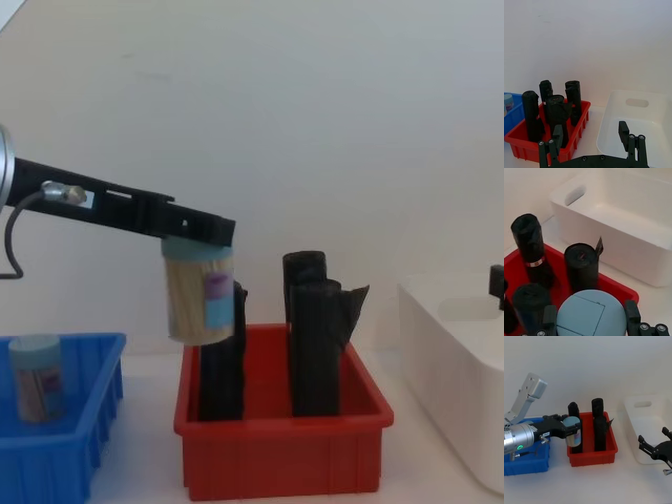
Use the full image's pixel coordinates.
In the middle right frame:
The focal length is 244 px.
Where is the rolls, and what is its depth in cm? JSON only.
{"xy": [527, 239], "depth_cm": 36.3}
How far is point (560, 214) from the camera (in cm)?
51.0
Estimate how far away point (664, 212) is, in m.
0.571
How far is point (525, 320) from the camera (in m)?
0.268
